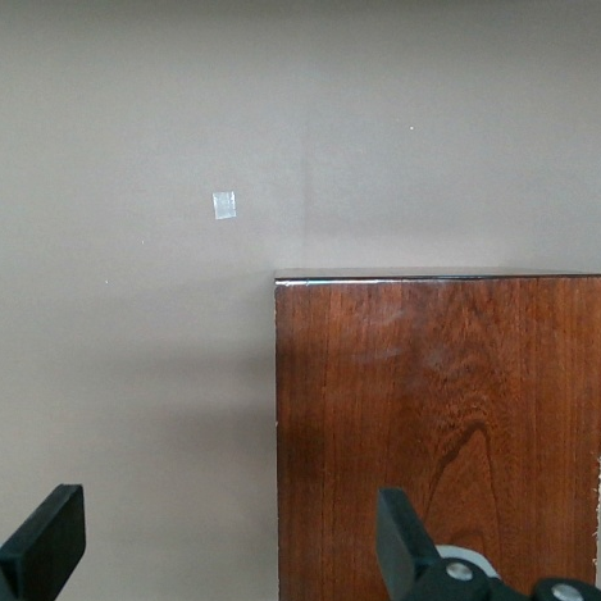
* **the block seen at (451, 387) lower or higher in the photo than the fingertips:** higher
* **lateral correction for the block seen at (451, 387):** right 6 inches
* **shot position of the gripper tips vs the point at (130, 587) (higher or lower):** higher
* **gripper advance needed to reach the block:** 9 inches
